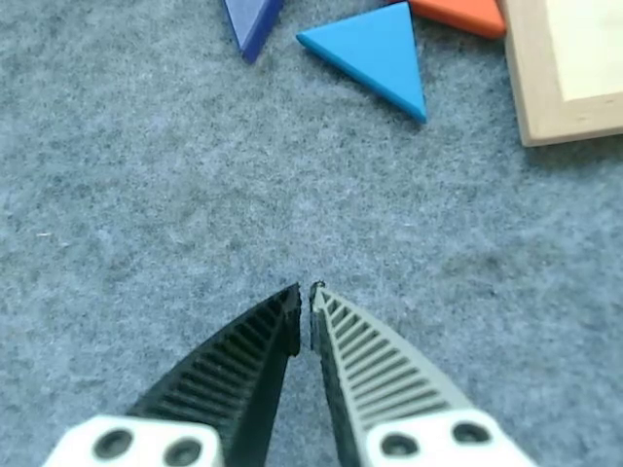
[request] Which one's further back, the blue triangle near <375, 53> or point <18, 316>?
[reply] point <18, 316>
[request] the depth at point <317, 124> in cm? Leave out the unit.
[reply] 13.1
[request] How distant is point <317, 124> from the blue triangle near <375, 53> in cm? Leave out the unit.
[reply] 2.5
[request] Range to point <163, 102> in cm? Leave out the unit.
[reply] 14.0
[request] What's the range from the camera to point <583, 440> in cm? Leave out the unit.
[reply] 11.6
